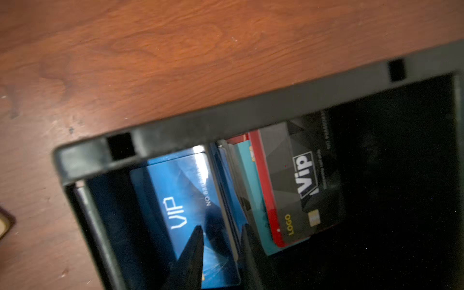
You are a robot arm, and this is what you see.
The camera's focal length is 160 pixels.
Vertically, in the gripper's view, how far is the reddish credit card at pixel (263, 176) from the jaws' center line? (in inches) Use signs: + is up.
0.7

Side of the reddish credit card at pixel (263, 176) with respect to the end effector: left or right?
right

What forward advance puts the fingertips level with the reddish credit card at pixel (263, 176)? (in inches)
1.1

